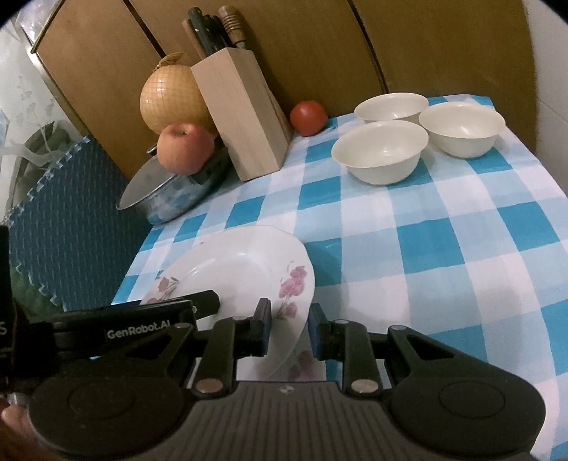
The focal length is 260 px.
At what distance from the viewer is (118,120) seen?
1.802ft

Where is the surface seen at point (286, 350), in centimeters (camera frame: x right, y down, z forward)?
(0.0, 5.6, 13.8)

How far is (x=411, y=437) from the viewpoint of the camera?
0.037 m

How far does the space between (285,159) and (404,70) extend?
290 millimetres

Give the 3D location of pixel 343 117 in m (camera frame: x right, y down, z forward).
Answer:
(0.112, -0.251, 0.462)

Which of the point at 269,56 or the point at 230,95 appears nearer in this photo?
the point at 230,95

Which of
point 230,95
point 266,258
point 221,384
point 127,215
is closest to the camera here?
point 221,384

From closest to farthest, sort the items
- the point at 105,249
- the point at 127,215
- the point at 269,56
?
1. the point at 269,56
2. the point at 105,249
3. the point at 127,215

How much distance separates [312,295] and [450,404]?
110 millimetres

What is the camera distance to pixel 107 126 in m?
0.566

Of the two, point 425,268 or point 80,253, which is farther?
point 80,253

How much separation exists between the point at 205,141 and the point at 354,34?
12.88 inches

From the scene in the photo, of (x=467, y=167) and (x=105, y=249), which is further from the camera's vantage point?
(x=105, y=249)

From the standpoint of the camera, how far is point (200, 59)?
410 mm

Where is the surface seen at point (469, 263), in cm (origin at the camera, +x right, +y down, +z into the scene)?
(15.3, 1.3, 18.2)

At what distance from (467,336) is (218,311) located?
184mm

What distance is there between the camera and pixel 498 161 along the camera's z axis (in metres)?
0.231

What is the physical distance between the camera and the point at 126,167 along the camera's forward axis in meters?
0.682

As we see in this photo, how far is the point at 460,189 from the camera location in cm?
23.4

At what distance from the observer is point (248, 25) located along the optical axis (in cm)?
35.4

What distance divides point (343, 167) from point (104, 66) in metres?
0.630

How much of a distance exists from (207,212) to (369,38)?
42.9 cm

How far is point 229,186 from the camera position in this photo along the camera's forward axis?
45.2 centimetres
